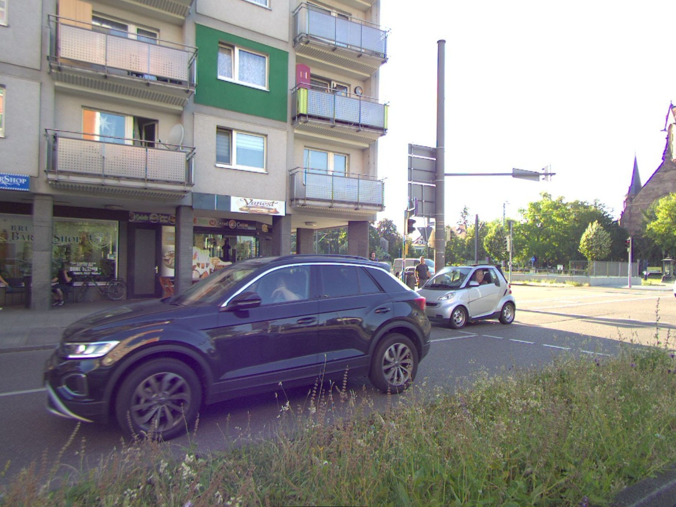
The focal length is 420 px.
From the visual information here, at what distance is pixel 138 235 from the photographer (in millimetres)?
14934

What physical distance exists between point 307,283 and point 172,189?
906 cm

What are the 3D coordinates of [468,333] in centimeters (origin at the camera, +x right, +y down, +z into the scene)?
(277, 164, 896)

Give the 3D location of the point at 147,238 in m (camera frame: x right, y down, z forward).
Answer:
(-7.05, -0.55, 15.14)

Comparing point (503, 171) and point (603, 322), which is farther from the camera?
point (503, 171)

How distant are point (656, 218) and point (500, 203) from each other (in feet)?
86.5

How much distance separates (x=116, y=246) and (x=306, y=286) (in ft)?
40.9

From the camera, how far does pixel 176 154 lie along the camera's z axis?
1198 centimetres

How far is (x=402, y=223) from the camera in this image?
1602 centimetres

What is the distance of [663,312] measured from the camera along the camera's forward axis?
13.2m

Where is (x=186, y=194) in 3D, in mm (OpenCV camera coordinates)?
(-4844, -1800, 13126)

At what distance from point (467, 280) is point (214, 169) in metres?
8.56

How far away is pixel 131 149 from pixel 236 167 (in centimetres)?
344

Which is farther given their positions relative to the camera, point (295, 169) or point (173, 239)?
point (295, 169)

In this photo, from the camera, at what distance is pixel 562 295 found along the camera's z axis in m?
19.4

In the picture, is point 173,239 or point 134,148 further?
point 173,239

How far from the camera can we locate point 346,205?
15644mm

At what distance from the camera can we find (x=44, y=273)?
1117 cm

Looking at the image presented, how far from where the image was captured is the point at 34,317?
953 cm

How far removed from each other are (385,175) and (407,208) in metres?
1.52

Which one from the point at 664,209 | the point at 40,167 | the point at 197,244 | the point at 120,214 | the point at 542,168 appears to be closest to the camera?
the point at 40,167

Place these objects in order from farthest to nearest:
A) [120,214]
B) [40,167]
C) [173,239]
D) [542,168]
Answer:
[542,168], [120,214], [173,239], [40,167]

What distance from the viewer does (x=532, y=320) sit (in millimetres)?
11375
